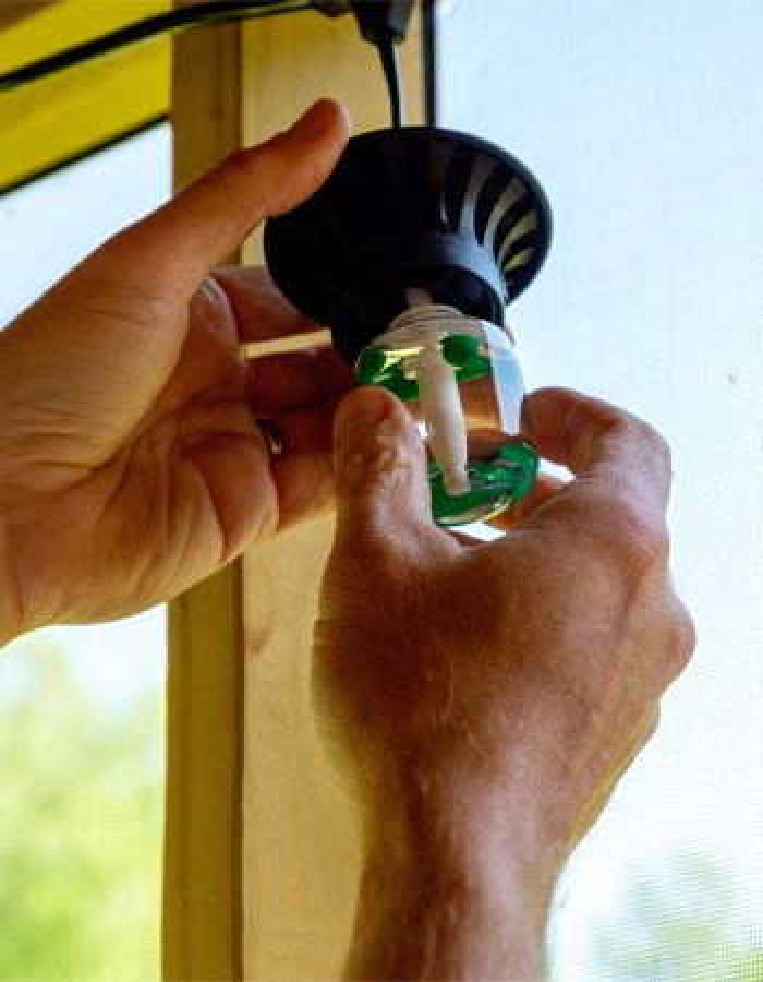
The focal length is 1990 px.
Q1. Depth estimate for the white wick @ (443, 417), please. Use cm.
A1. The distance between the lens and the white wick @ (443, 417) is 62.3 cm.

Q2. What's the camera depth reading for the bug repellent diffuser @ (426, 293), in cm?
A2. The bug repellent diffuser @ (426, 293) has a depth from the camera of 64.5 cm.

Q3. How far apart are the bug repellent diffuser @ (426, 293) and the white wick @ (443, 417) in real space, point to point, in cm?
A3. The vector from the bug repellent diffuser @ (426, 293) to the white wick @ (443, 417) has a length of 4.7 cm.

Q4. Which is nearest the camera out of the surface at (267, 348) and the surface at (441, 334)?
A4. Out of the surface at (267, 348) and the surface at (441, 334), closest to the camera is the surface at (441, 334).

